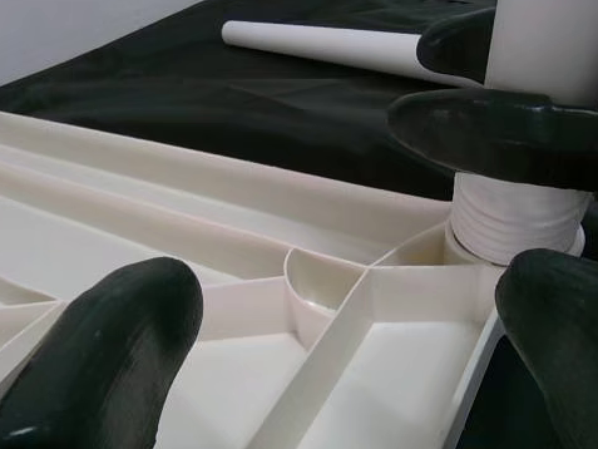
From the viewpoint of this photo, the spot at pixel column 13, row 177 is 0.291 m away.
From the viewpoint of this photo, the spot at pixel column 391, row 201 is 0.215 m away.
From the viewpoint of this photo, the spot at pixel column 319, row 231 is 0.237 m away.
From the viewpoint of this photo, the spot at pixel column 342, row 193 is 0.226 m away.
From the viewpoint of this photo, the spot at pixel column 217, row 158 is 0.257 m away.
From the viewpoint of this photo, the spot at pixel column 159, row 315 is 0.080 m away.
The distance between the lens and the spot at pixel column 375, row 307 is 0.188 m.
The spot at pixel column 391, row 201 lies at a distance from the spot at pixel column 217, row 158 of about 0.093 m.
